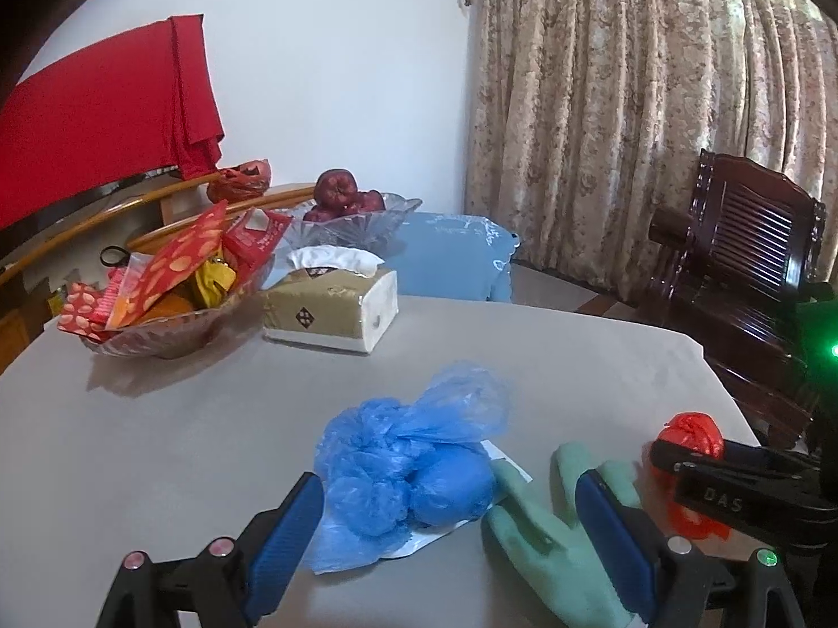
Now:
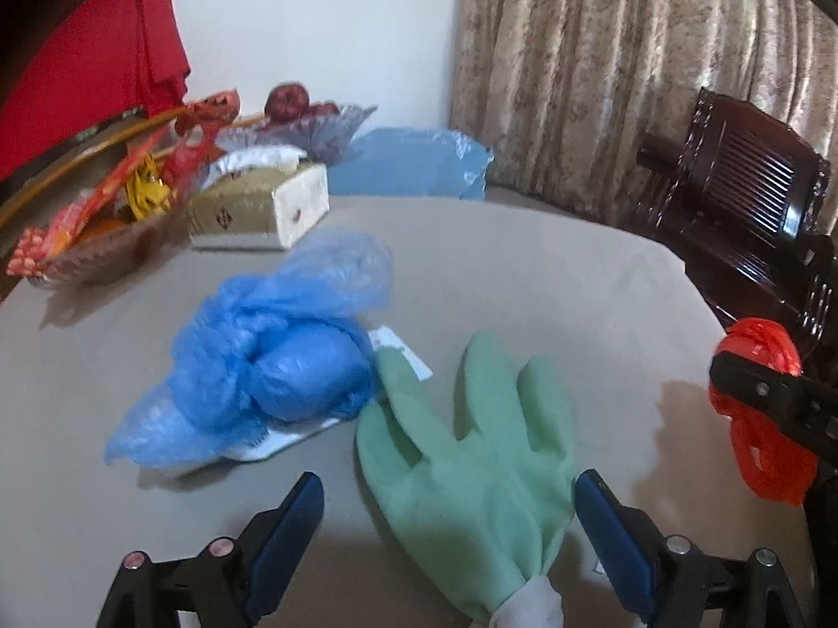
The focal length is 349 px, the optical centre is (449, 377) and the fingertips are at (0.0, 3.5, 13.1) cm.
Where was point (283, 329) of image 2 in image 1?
[432, 454]
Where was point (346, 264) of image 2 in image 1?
[468, 394]
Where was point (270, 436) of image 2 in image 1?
[414, 537]
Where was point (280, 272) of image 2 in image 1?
[420, 402]
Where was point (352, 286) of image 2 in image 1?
[474, 413]
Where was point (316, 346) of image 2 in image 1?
[463, 468]
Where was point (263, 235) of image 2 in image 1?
[347, 339]
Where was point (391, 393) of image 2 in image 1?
[522, 501]
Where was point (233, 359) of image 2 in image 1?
[395, 480]
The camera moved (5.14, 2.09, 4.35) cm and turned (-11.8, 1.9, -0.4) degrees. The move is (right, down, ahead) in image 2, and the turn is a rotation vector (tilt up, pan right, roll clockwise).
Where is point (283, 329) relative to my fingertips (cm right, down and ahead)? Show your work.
Same point in image 1: (432, 454)
Lens distortion: too large to triangulate
Estimated depth ≈ 12.4 cm
Right of the camera ≈ -6.5 cm
Down from the camera ≈ -1.9 cm
Offset = (right, down, depth) - fingertips = (-6.5, -1.9, 12.4) - (0.0, 3.5, 13.1) = (-6.5, -5.4, -0.7) cm
Is that point where the fingertips would close? no
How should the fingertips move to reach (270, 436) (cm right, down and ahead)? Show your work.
Same point in image 1: (414, 537)
Lens distortion: too large to triangulate
Estimated depth ≈ 13.1 cm
Right of the camera ≈ -7.5 cm
Down from the camera ≈ 2.5 cm
Offset = (right, down, depth) - fingertips = (-7.5, 2.5, 13.1) - (0.0, 3.5, 13.1) = (-7.5, -1.0, 0.0) cm
Is that point where the fingertips would close? no
